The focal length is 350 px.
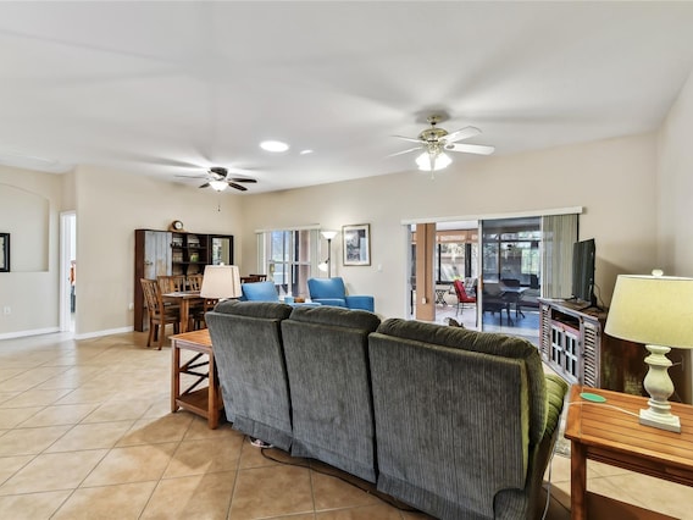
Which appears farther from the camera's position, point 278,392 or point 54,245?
point 54,245

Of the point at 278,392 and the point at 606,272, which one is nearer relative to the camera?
the point at 278,392

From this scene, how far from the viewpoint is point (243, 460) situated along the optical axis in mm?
2170

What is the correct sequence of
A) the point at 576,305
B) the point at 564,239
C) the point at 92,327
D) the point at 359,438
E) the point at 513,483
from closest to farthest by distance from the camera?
the point at 513,483
the point at 359,438
the point at 576,305
the point at 564,239
the point at 92,327

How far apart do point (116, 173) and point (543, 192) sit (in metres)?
6.33

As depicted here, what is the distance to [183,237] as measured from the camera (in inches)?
263

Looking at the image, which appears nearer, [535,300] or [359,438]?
[359,438]

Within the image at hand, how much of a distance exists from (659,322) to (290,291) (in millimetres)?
6399

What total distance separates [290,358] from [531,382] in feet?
3.96

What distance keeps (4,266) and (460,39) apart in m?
6.79

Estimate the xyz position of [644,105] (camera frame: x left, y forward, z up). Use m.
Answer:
(-2.66, 3.12, 1.38)

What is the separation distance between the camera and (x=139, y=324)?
5.90 meters

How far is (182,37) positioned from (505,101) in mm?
2541

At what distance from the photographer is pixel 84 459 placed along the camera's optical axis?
2183 mm

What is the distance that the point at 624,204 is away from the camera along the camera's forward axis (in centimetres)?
391

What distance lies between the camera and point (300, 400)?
2010 mm

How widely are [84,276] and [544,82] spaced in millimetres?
6320

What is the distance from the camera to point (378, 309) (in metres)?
5.84

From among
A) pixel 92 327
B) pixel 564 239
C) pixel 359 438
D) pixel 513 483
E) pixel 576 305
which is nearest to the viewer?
pixel 513 483

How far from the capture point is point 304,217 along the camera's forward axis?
6744 millimetres

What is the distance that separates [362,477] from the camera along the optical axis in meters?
1.87

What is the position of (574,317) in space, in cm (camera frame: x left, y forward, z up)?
(-239, 367, -61)

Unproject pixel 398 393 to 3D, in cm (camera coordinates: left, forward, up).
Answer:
(-24, 160, -61)
